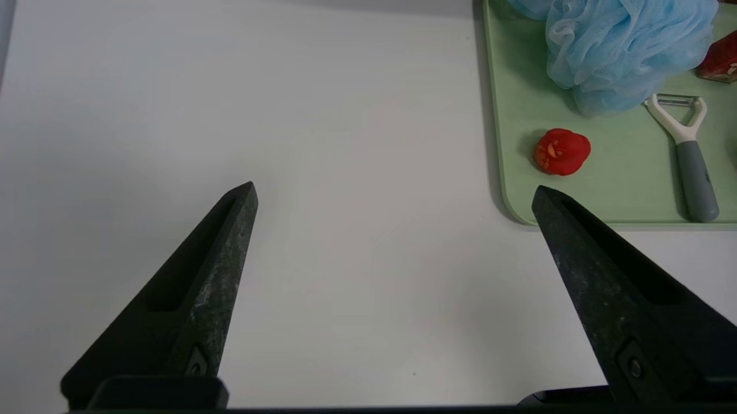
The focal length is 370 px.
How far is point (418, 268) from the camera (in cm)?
32.4
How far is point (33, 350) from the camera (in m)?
0.27
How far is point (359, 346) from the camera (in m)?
0.30
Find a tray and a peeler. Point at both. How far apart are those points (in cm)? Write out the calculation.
Tray: pixel (625, 184), depth ≈ 37.3 cm
Peeler: pixel (702, 204), depth ≈ 36.1 cm
Offset in the image plane ≈ 7.1 cm
Depth offset = 37.3 - 36.1 = 1.2 cm
Straight-line distance = √(offset in the image plane² + depth offset²) = √(7.1² + 1.2²) = 7.2 cm
